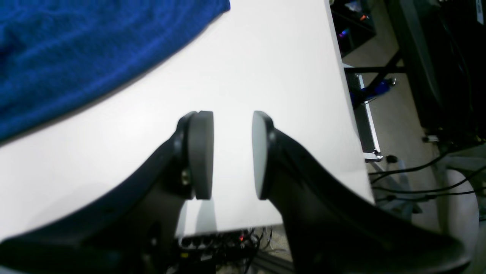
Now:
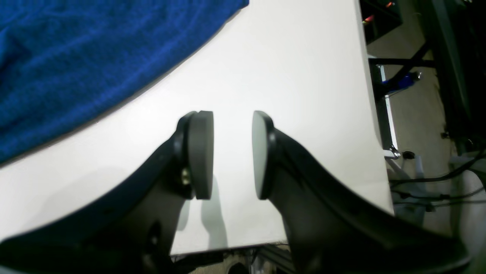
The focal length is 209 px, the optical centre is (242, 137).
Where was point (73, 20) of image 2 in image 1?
[65, 17]
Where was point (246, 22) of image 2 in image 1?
[228, 25]
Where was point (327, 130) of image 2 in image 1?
[308, 122]
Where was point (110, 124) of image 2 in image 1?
[100, 112]
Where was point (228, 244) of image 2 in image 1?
[217, 228]
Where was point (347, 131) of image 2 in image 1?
[327, 123]
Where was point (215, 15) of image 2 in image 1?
[199, 17]
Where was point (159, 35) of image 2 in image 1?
[147, 33]
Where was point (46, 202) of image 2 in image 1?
[35, 184]
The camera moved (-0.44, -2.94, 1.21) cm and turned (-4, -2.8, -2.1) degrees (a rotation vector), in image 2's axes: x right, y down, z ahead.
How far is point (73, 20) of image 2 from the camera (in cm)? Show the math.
In image 1: (65, 17)
Lens distortion: small
With the camera's turn undone = (65, 17) rotated by (4, 2.8, 2.1) degrees = (79, -4)
Disparity in y = -4 − 20 = -24 px
Pixels from centre = -4 − 137 = -141 px
Depth = (focal length × move down − pixels from centre × move ahead) ÷ disparity = (209 × (-2.94) − (-141) × 1.21) ÷ (-24) = (-614.46 − (-170.61)) ÷ (-24) = -443.85 ÷ (-24) = 18.5 cm
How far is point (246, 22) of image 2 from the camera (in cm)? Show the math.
In image 1: (228, 25)
Lens distortion: small
With the camera's turn undone = (228, 25) rotated by (4, 2.8, 2.1) degrees = (242, 5)
Disparity in y = 5 − 22 = -17 px
Pixels from centre = 5 − 137 = -132 px
Depth = (focal length × move down − pixels from centre × move ahead) ÷ disparity = (209 × (-2.94) − (-132) × 1.21) ÷ (-17) = (-614.46 − (-159.72)) ÷ (-17) = -454.74 ÷ (-17) = 26.7 cm
